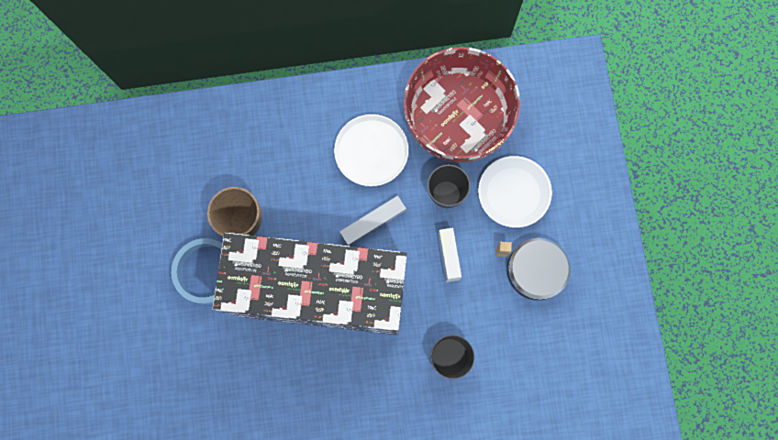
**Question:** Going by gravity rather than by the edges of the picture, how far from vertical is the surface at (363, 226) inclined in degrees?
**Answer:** 89 deg.

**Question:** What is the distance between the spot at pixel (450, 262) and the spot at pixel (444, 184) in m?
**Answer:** 0.127 m.

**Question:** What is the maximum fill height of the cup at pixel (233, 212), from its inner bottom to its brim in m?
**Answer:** 0.074 m.

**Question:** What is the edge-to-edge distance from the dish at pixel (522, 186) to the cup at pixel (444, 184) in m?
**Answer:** 0.021 m.

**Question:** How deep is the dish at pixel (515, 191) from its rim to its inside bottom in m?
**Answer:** 0.013 m.

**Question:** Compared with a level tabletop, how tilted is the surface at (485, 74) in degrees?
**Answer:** 71 deg.

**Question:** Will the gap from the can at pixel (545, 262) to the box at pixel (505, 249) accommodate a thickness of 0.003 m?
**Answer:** Yes.

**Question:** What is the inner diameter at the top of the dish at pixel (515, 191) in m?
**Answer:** 0.099 m.

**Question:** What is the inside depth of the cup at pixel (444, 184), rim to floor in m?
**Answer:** 0.057 m.

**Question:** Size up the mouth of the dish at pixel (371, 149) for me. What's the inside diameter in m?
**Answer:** 0.105 m.

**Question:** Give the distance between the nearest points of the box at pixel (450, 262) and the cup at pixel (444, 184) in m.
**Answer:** 0.029 m.

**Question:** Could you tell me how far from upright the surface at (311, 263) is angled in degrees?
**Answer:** 90 deg.

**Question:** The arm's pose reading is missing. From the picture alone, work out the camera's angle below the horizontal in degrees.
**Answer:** 80 deg.

